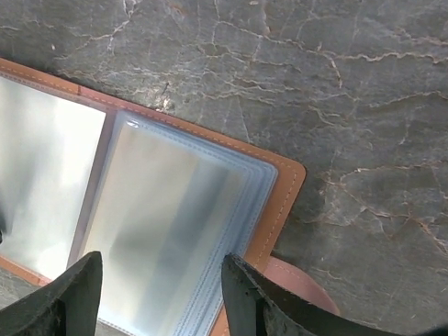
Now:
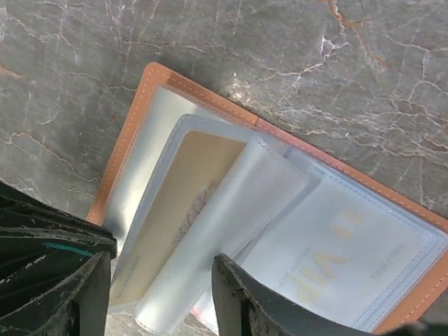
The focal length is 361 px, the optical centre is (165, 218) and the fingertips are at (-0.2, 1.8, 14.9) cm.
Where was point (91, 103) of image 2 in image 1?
out of view
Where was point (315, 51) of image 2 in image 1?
[119, 10]
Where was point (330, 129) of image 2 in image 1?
[152, 85]
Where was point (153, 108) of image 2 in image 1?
out of view
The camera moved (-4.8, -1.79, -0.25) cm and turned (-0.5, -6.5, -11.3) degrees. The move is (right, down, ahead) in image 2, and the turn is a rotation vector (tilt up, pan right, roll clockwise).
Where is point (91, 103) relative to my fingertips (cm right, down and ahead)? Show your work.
Same point in image 1: out of view, so can't triangulate
Depth by eye ~ 20.0 cm
Right of the camera = (x - centre x) * depth / focal length = (91 - 165) * 20.0 / 361 = -4.1 cm
Down from the camera = (y - centre y) * depth / focal length = (103 - 218) * 20.0 / 361 = -6.4 cm
Offset = (right, down, depth) - fingertips = (-4.1, -6.4, 20.0) - (-0.2, 1.8, 14.9) = (-3.9, -8.2, 5.1) cm
Between the fingers? no
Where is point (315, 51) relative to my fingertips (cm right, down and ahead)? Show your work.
Same point in image 1: (119, 10)
Lens distortion: small
With the camera's turn undone = (119, 10) rotated by (0.5, 6.5, 11.3) degrees = (202, 5)
Shift in x = 202 - 315 = -113 px
Pixels from centre = 202 - 165 = 37 px
Depth = (focal length * move right - pixels from centre * move ahead) / shift = (361 * (-4.8) - 37 * (-0.25)) / (-113) = (-1732.8 - (-9.25)) / (-113) = -1723.55 / (-113) = 15.3 cm
Right of the camera = (x - centre x) * depth / focal length = (315 - 165) * 15.3 / 361 = 6.4 cm
Down from the camera = (y - centre y) * depth / focal length = (51 - 218) * 15.3 / 361 = -7.1 cm
Offset = (right, down, depth) - fingertips = (6.4, -7.1, 15.3) - (-0.2, 1.8, 14.9) = (6.6, -8.9, 0.4) cm
Between the fingers? no
